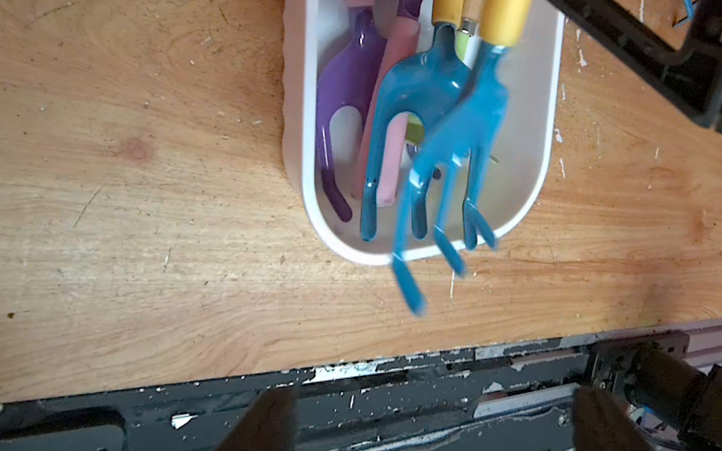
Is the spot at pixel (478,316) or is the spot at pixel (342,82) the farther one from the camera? Looks like the spot at pixel (478,316).
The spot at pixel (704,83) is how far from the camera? It's about 5.0 inches away.
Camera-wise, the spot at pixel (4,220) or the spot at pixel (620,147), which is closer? The spot at pixel (4,220) is in front.
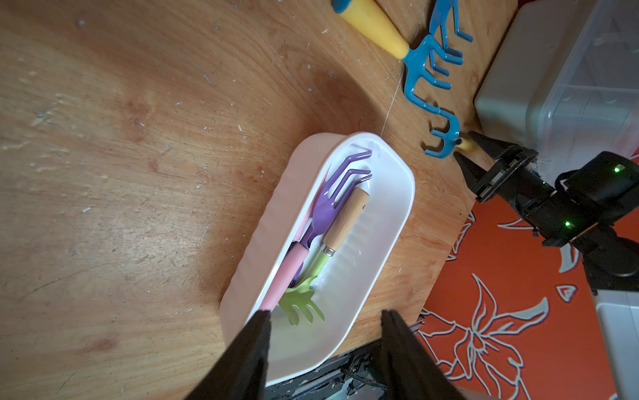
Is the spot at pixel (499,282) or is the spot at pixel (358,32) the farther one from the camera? Looks like the spot at pixel (499,282).
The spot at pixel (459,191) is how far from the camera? It's about 21.9 inches away.
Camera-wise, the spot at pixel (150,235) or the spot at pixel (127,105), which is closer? The spot at pixel (127,105) is in front.
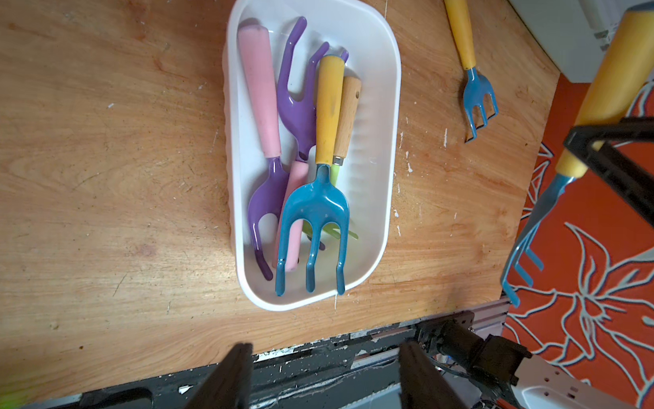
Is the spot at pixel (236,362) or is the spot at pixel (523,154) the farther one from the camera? Looks like the spot at pixel (523,154).
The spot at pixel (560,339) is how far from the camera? It's about 25.5 inches away.
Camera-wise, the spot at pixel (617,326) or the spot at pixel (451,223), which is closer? The spot at pixel (451,223) is in front.
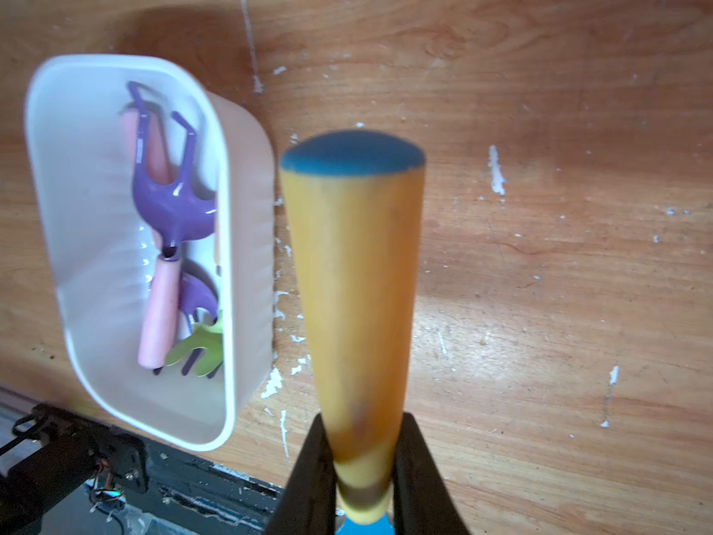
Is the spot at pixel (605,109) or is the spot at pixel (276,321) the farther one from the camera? Looks like the spot at pixel (276,321).
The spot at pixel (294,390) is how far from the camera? It's about 10.8 inches away.
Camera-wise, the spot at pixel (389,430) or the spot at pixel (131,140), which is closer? The spot at pixel (389,430) is in front.
